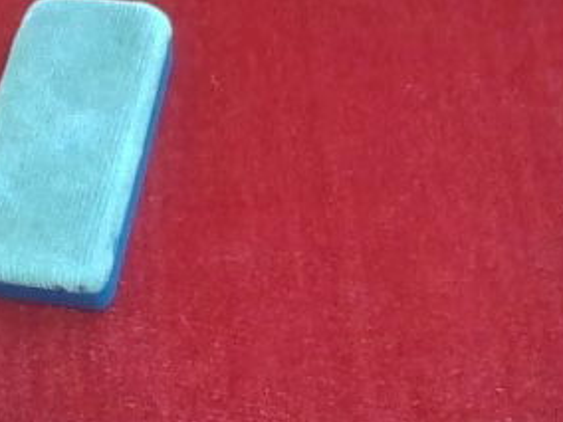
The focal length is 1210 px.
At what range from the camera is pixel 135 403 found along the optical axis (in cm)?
37.8

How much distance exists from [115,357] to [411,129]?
130 millimetres

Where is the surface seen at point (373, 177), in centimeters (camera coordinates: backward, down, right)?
(-41.8, -1.2, 3.2)

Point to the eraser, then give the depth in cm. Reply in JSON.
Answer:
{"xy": [56, 149], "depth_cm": 39.6}

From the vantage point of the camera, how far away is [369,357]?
0.38 m

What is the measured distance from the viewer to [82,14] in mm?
426

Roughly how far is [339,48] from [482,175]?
0.07m

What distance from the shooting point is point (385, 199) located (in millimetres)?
413

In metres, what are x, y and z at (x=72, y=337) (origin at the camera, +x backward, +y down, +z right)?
(-0.390, 0.041, -0.067)

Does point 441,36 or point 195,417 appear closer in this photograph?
point 195,417

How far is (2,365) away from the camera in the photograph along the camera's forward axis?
1.264ft

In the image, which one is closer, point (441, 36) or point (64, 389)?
point (64, 389)

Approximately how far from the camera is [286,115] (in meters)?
0.43

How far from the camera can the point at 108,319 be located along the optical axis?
0.39m

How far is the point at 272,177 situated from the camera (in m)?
0.42

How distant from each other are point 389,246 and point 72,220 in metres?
0.10
